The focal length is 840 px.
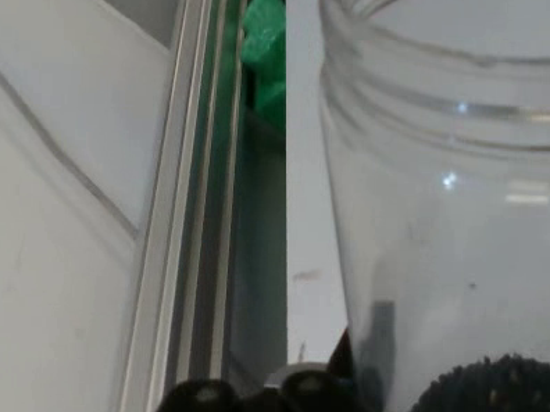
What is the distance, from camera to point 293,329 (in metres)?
0.477

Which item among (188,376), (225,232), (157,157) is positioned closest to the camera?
(188,376)

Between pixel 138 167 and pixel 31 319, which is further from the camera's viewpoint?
pixel 138 167

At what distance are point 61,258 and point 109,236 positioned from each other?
55 millimetres

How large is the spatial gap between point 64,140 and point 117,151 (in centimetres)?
5.4

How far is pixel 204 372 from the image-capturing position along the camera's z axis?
60.2 cm

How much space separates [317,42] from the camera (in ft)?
2.079

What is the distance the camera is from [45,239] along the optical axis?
673 millimetres

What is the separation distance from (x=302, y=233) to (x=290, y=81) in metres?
0.159

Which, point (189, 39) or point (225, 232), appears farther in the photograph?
point (189, 39)

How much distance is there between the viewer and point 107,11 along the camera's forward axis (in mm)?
869

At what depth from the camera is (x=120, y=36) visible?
2.827ft

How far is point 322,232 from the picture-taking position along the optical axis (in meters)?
0.504

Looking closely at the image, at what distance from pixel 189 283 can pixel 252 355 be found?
147 millimetres

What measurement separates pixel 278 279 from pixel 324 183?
334 millimetres

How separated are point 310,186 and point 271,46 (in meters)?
0.316

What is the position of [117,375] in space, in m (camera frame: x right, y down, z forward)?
(-0.116, 0.125, 0.634)

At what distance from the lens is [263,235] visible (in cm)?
87.0

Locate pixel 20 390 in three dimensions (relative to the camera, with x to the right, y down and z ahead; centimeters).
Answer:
(-17.3, 12.6, 59.4)

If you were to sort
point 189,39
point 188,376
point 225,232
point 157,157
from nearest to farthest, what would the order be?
point 188,376
point 225,232
point 157,157
point 189,39

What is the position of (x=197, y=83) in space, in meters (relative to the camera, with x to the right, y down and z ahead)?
(-0.072, -0.116, 0.799)

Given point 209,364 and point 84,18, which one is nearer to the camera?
point 209,364

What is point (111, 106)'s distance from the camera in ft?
2.630
